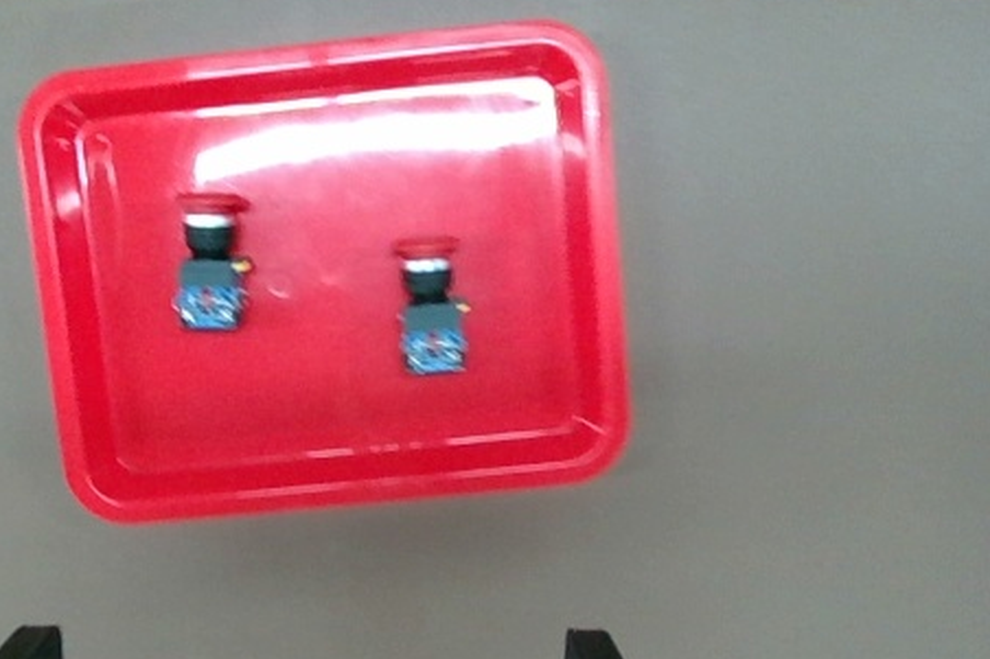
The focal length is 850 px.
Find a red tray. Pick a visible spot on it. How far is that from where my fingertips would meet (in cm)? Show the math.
Where the fingertips would meet: pixel (317, 647), depth ≈ 16.4 cm
Red tray: pixel (458, 132), depth ≈ 50.0 cm
Ahead = object depth - fingertip depth = 50.0 - 16.4 = 33.6 cm
Right of the fingertips ≈ 6.2 cm
Down from the fingertips ≈ -17.7 cm
Total distance = √(ahead² + right² + down²) = √(33.6² + 6.2² + (-17.7)²) = 38.5 cm
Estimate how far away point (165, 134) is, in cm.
50.3
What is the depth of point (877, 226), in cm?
50.1
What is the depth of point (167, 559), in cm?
53.1
